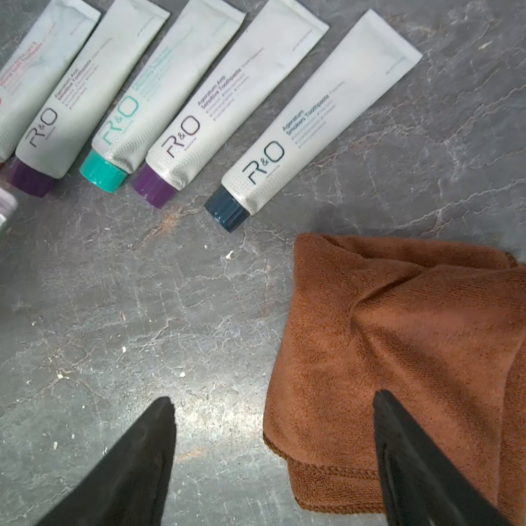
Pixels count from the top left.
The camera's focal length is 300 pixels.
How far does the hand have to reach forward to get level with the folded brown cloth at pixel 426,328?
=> 75 mm
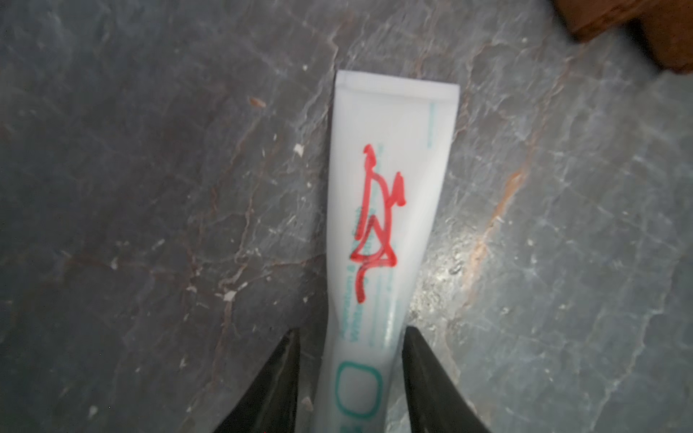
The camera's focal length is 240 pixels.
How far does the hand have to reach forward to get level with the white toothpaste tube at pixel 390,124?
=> 28 mm
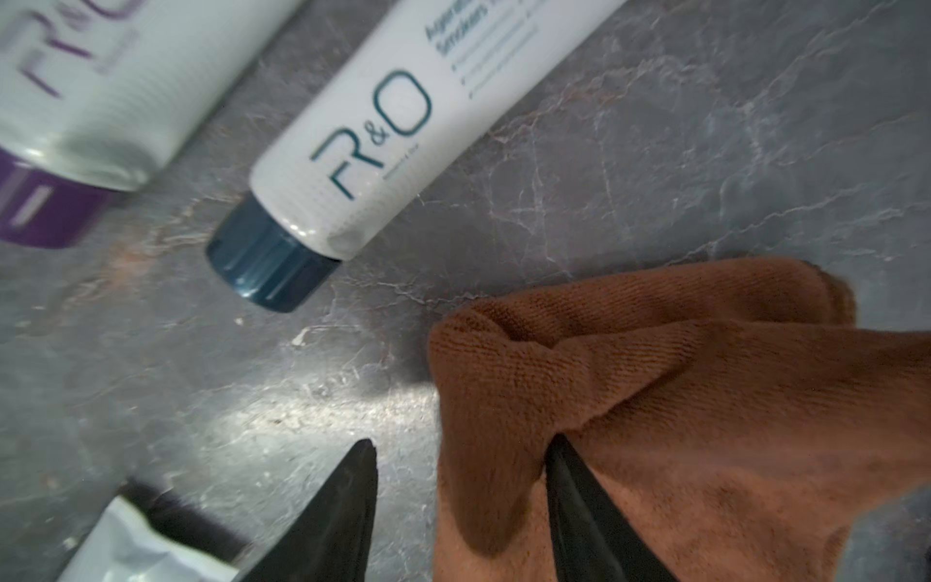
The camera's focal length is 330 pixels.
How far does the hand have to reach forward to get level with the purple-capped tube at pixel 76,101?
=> 14 mm
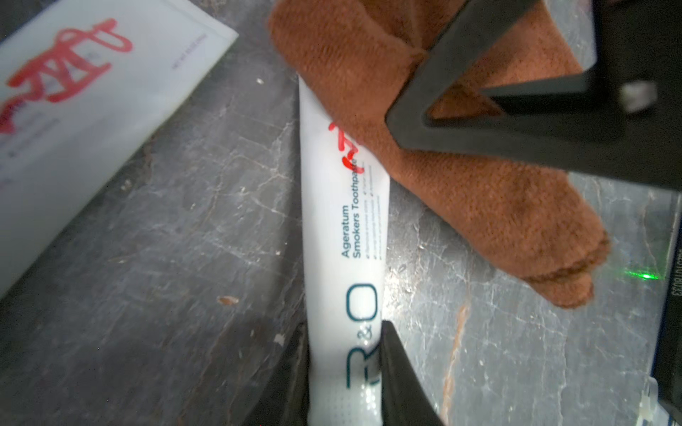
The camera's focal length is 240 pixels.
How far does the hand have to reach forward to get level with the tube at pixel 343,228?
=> 14 mm
